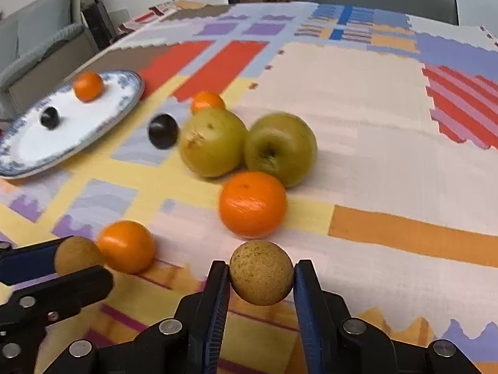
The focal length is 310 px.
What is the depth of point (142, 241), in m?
0.165
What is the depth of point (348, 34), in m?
0.420
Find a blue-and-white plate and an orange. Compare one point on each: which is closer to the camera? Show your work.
Blue-and-white plate: at (27, 149), depth ~ 28.5 cm
Orange: at (252, 200), depth ~ 16.5 cm
Compare the depths: 16.5 < 28.5
Answer: orange
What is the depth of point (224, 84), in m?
0.326
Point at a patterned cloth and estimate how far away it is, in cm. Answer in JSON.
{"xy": [447, 209], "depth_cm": 18.4}
